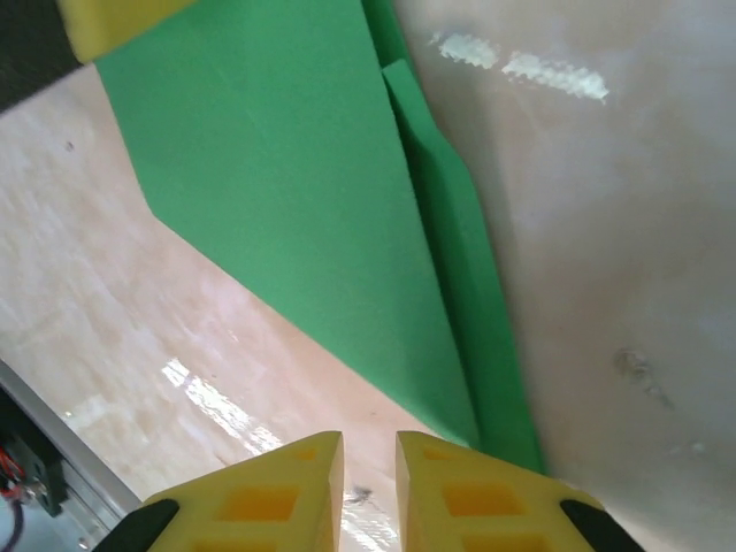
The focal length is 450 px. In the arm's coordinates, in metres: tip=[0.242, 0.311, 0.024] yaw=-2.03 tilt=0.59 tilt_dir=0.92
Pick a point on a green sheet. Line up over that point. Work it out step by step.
Green sheet: at (251, 104)
Spot straight below the gripper: (406, 415)
Gap right in the image ≈ -0.038 m
Gap up in the image ≈ 0.068 m
Image right, in the arm's axes = (cos(yaw), sin(yaw)) = (cos(-2.03), sin(-2.03)) = (-0.443, -0.896)
Image up, in the arm's axes = (-sin(yaw), cos(yaw)) = (0.896, -0.443)
Move = gap right * image right + gap up * image up = -0.038 * (-0.443, -0.896) + 0.068 * (0.896, -0.443) = (0.078, 0.004) m
New position = tip + move = (0.242, 0.311) + (0.078, 0.004) = (0.320, 0.315) m
Length of the move = sqrt(0.078^2 + 0.004^2) = 0.078 m
Lined up to begin with (within 0.02 m)? 0.078 >= 0.02, so no
